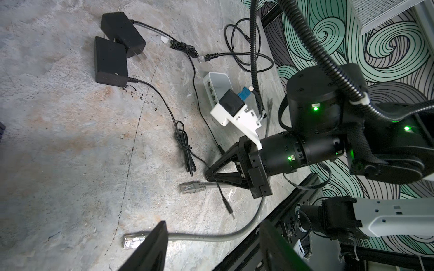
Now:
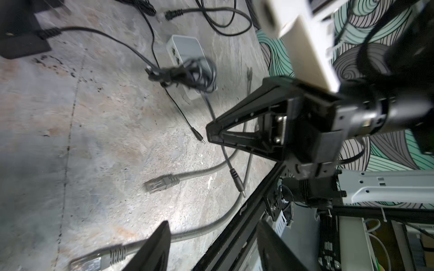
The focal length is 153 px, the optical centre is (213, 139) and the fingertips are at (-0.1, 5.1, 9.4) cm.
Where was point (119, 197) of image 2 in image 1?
[160, 192]
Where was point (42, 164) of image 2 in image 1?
[116, 157]
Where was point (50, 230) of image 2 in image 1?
[115, 206]
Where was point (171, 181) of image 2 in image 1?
[199, 186]
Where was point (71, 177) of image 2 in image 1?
[132, 170]
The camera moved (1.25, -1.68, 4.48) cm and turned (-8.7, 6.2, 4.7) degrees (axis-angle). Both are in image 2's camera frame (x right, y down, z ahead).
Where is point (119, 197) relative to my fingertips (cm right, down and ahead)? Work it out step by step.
Match in image 1: (160, 192)
Lens distortion: small
With the camera's turn undone = (160, 192) rotated by (8.7, -6.2, -4.7) degrees = (147, 174)
Shift in x = 147 − 119 = 28 px
Pixels from centre = 147 − 213 = -66 px
Depth = (focal length × move right − pixels from centre × move ahead) ÷ shift = (153 × 1.25 − (-66) × 4.48) ÷ 28 = (191.25 − (-295.68)) ÷ 28 = 486.93 ÷ 28 = 17.4 cm
Right of the camera ≈ -10.8 cm
Down from the camera ≈ 6.2 cm
From the fingertips = (right, down, depth) − fingertips = (-10.8, 6.2, 17.4) − (-0.1, 5.1, 9.4) = (-10.7, 1.1, 8.0) cm
Would closing now pinch that exact spot? no
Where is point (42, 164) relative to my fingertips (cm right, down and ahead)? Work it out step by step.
Match in image 1: (116, 157)
Lens distortion: small
With the camera's turn undone = (116, 157) rotated by (8.7, -6.2, -4.7) degrees = (93, 143)
Shift in x = 93 − 42 = 51 px
Pixels from centre = 93 − 213 = -120 px
Depth = (focal length × move right − pixels from centre × move ahead) ÷ shift = (153 × 1.25 − (-120) × 4.48) ÷ 51 = (191.25 − (-537.6)) ÷ 51 = 728.85 ÷ 51 = 14.3 cm
Right of the camera ≈ -16.2 cm
Down from the camera ≈ 2.2 cm
From the fingertips = (right, down, depth) − fingertips = (-16.2, 2.2, 14.3) − (-0.1, 5.1, 9.4) = (-16.1, -2.9, 4.9) cm
Would closing now pinch that exact spot? no
